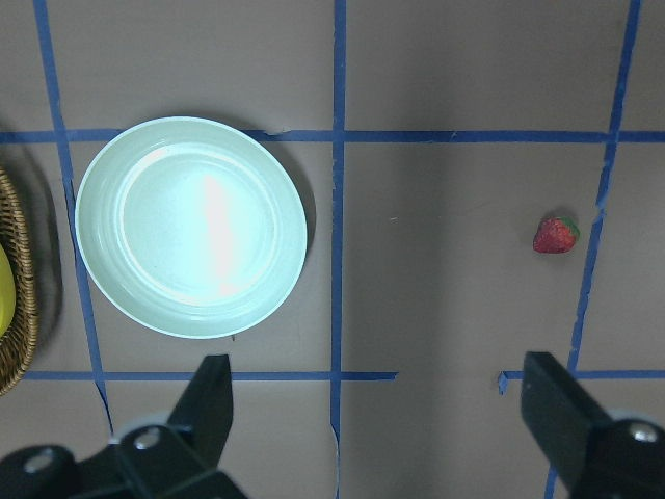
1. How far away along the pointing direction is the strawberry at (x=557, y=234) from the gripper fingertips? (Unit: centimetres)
27.0
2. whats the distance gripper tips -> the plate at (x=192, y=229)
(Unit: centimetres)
31.9
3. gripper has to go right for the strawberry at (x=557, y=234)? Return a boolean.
True
